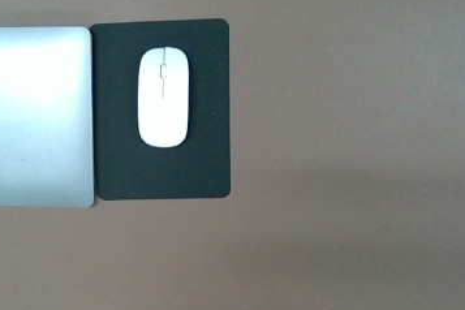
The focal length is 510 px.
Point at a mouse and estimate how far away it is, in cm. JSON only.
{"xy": [164, 67], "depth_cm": 57.2}
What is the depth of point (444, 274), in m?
0.62
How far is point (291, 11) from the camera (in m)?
0.57
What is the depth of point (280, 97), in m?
0.59
